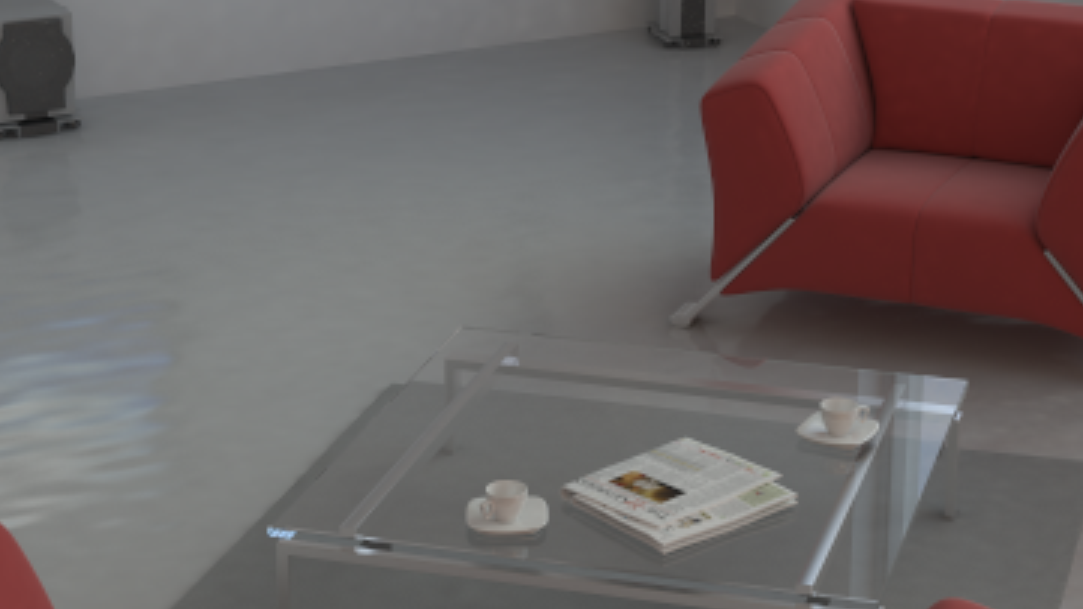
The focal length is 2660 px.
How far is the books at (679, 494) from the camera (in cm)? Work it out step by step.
Endpoints: (564, 487), (797, 497)
Actual size ≈ 45.0 cm
Size in the image = √((797 − 564)² + (497 − 487)²) = 233 px
Depth = focal length × actual size ÷ size in the image = 2660 × 45.0 ÷ 233 = 513.7 cm
